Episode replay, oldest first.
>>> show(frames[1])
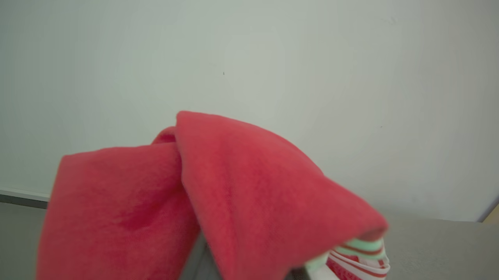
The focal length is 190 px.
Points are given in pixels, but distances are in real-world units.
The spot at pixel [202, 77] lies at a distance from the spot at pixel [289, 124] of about 281 mm.
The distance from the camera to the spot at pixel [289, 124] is 584 mm.
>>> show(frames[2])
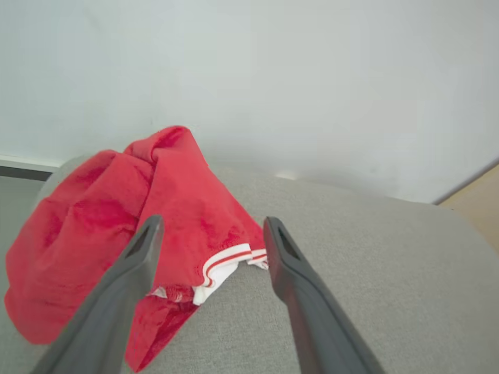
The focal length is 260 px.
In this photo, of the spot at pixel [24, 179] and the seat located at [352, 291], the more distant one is the spot at pixel [24, 179].
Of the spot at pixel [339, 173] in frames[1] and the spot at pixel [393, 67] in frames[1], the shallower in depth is the spot at pixel [393, 67] in frames[1].
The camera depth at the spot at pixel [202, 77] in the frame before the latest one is 518 mm.
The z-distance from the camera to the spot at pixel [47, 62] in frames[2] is 413 mm.
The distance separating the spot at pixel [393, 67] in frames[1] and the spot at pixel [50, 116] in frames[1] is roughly 1001 mm.
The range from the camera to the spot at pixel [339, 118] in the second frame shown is 615 mm.
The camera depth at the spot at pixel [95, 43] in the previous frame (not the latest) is 471 mm.
